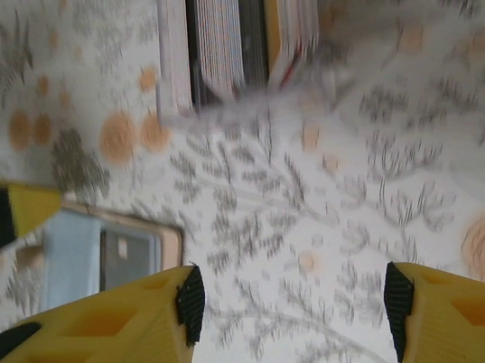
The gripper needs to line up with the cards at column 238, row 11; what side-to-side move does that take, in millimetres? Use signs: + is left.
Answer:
21
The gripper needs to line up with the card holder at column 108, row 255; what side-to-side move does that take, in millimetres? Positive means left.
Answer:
131
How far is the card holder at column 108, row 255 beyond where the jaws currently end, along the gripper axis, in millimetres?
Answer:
126
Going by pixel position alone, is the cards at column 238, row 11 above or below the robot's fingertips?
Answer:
above
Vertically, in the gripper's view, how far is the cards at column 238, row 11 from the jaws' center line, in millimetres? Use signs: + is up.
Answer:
61
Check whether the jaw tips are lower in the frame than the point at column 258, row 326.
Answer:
no
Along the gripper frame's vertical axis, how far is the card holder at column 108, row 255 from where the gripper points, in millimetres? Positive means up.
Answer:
-106
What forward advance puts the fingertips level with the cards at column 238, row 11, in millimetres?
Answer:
75
